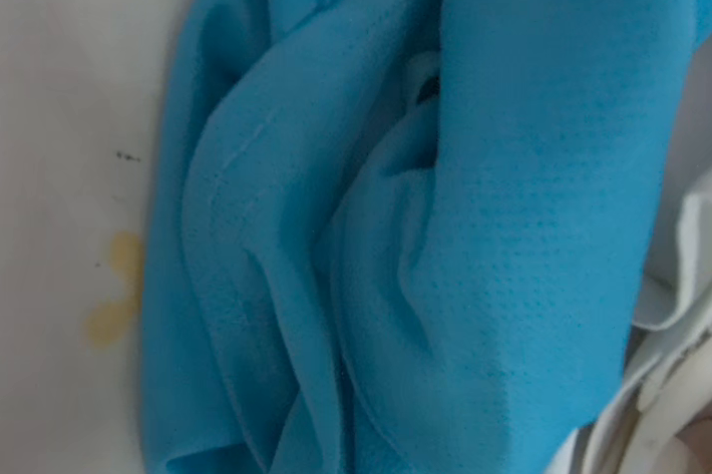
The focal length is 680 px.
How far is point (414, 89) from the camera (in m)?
0.12
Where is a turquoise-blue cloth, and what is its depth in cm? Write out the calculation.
Position in the image: (302, 373)
Edge pixels: (150, 222), (618, 374)
Span in pixels = sqrt((618 - 150)^2 + (374 - 222)^2) = 492 px
Physical span: about 7.8 cm
Distance = focal length * physical span / span in pixels = 680 * 7.8 / 492 = 10.8 cm
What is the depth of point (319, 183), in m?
0.11
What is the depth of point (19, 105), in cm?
10.1
